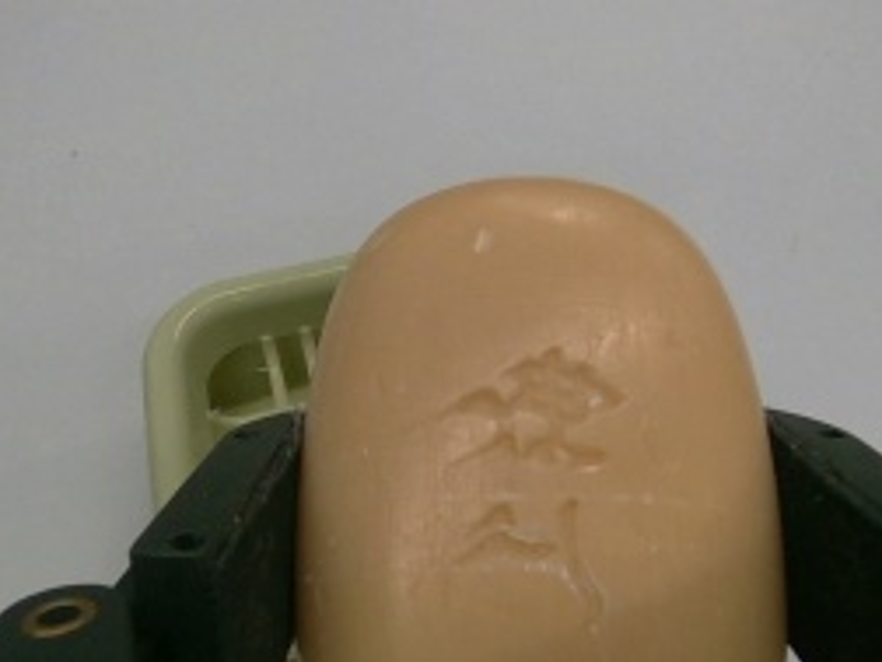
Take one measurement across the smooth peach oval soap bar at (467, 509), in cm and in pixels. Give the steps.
Real size ≈ 5.1 cm
Edges: (302, 509), (775, 509)
Size in the image = 775 - 302 = 473 px
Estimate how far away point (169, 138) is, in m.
0.233
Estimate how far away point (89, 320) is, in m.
0.200
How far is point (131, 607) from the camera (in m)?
0.067
